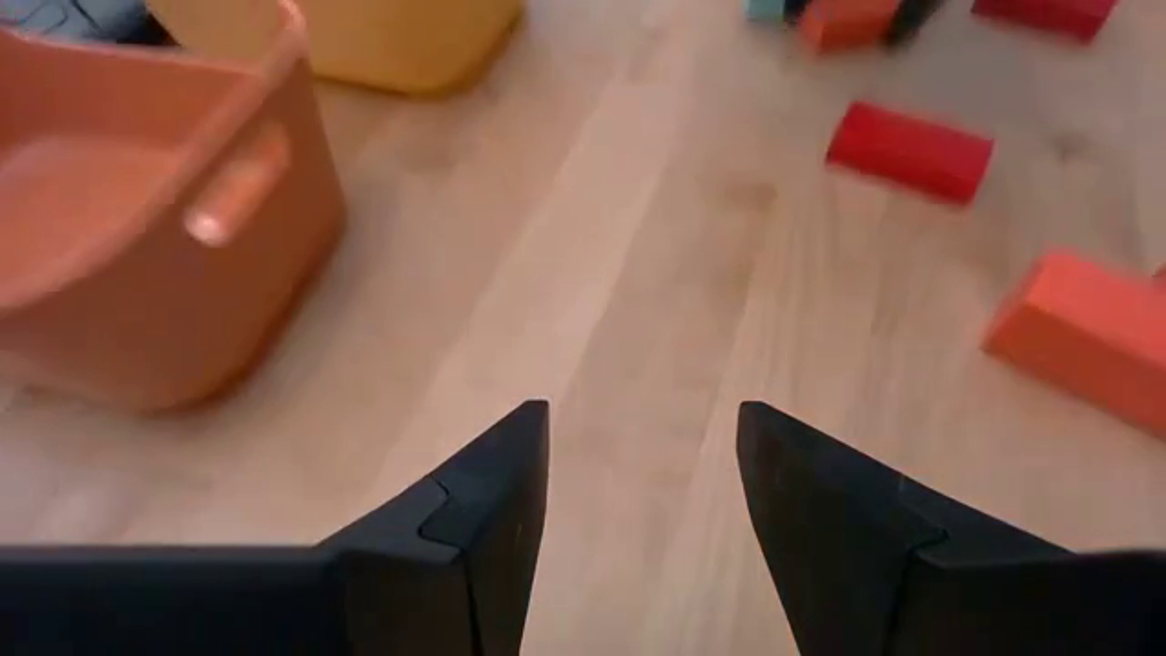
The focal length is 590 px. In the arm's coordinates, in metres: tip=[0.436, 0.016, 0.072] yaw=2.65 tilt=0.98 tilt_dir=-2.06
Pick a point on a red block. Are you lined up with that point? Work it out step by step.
Red block: pixel (897, 146)
Going straight down, the gripper lands at: (625, 558)
Gap right in the image ≈ 0.119 m
Gap up in the image ≈ 0.159 m
Image right, in the arm's axes = (cos(yaw), sin(yaw)) = (cos(2.65), sin(2.65)) = (-0.882, 0.472)
Image up, in the arm's axes = (-sin(yaw), cos(yaw)) = (-0.472, -0.882)
Move = gap right × image right + gap up × image up = 0.119 × (-0.882, 0.472) + 0.159 × (-0.472, -0.882) = (-0.180, -0.084) m
New position = tip + move = (0.436, 0.016) + (-0.180, -0.084) = (0.256, -0.068) m
Length of the move = √((-0.180)² + (-0.084)²) = 0.199 m
Lined up (within 0.02 m)? 0.199 ≥ 0.02, so no
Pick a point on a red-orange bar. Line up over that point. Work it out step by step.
Red-orange bar: pixel (1079, 327)
Going straight down, the gripper lands at: (625, 558)
Gap right in the image ≈ 0.139 m
Gap up in the image ≈ 0.058 m
Image right, in the arm's axes = (cos(yaw), sin(yaw)) = (cos(2.65), sin(2.65)) = (-0.882, 0.472)
Image up, in the arm's axes = (-sin(yaw), cos(yaw)) = (-0.472, -0.882)
Move = gap right × image right + gap up × image up = 0.139 × (-0.882, 0.472) + 0.058 × (-0.472, -0.882) = (-0.150, 0.014) m
New position = tip + move = (0.436, 0.016) + (-0.150, 0.014) = (0.286, 0.030) m
Length of the move = √((-0.150)² + 0.014²) = 0.151 m
Lined up to begin with (within 0.02 m)? 0.151 ≥ 0.02, so no
